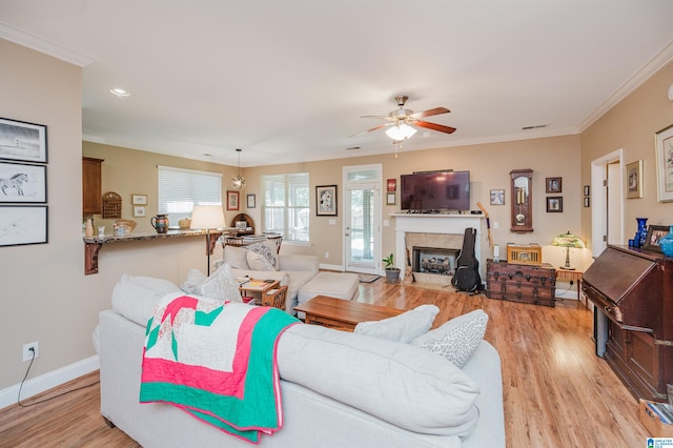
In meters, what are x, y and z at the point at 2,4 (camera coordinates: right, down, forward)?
(-2.00, -1.31, 1.76)

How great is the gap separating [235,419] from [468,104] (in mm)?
3696

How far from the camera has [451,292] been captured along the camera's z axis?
4.85 metres

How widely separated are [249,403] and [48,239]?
2.20m

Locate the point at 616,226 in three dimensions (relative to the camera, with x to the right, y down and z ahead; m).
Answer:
(3.54, 0.03, 3.73)

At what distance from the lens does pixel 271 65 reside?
2.52m

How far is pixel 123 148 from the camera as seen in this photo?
5234 millimetres

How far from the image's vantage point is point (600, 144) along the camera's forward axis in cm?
367

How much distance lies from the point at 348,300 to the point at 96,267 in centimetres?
233

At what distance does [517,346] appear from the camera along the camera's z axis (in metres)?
2.93

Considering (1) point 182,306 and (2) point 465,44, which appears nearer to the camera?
(1) point 182,306

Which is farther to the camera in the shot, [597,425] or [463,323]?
[597,425]

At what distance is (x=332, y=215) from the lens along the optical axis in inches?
260

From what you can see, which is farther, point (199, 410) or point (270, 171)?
point (270, 171)

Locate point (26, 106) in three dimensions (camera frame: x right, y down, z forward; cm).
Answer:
(-217, -82, 206)

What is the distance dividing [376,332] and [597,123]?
14.4ft

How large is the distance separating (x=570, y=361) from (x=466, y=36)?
113 inches

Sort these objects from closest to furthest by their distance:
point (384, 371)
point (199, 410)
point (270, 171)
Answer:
point (384, 371), point (199, 410), point (270, 171)

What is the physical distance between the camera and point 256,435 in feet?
3.47

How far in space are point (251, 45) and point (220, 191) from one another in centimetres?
541

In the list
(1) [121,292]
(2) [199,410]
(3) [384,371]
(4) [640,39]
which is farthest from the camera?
(4) [640,39]

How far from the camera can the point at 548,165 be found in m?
4.63

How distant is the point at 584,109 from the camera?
3.62 meters
